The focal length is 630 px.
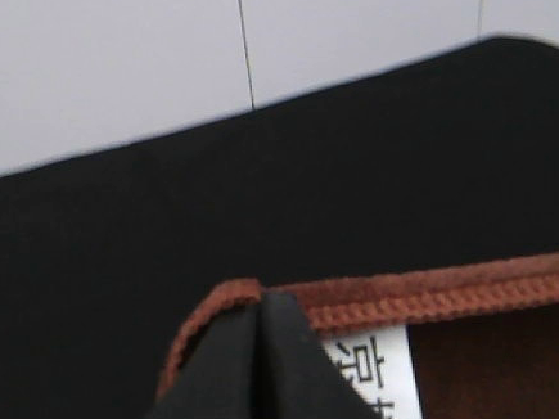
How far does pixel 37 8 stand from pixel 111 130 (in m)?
0.179

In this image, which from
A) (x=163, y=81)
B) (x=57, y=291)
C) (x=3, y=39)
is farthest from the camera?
(x=163, y=81)

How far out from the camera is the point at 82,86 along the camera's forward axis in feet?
2.560

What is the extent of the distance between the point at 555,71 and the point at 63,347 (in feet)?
2.346

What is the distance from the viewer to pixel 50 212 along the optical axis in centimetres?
67.6

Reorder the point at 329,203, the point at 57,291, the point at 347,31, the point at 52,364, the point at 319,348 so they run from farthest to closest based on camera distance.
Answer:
1. the point at 347,31
2. the point at 329,203
3. the point at 57,291
4. the point at 52,364
5. the point at 319,348

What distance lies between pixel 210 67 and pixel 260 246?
345mm

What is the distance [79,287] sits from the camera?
570mm

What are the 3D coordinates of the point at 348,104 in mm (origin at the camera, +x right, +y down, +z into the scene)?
(92, -139, 838)

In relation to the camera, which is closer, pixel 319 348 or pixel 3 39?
pixel 319 348

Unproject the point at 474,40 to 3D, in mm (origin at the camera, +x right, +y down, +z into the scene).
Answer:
(320, -278, 1045)

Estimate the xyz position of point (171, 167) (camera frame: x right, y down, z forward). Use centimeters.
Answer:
(-12.5, -4.9, 73.0)

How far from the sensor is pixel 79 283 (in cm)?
57.3

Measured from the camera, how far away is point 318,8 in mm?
882

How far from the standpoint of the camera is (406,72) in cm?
89.4

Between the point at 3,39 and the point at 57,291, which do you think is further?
the point at 3,39

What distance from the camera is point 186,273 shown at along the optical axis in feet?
1.881

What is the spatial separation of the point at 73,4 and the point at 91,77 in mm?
92

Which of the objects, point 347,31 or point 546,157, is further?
point 347,31

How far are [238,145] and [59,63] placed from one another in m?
0.239

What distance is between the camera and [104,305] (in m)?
0.549

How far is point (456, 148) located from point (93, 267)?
0.414 m

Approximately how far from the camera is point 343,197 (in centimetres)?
65.4
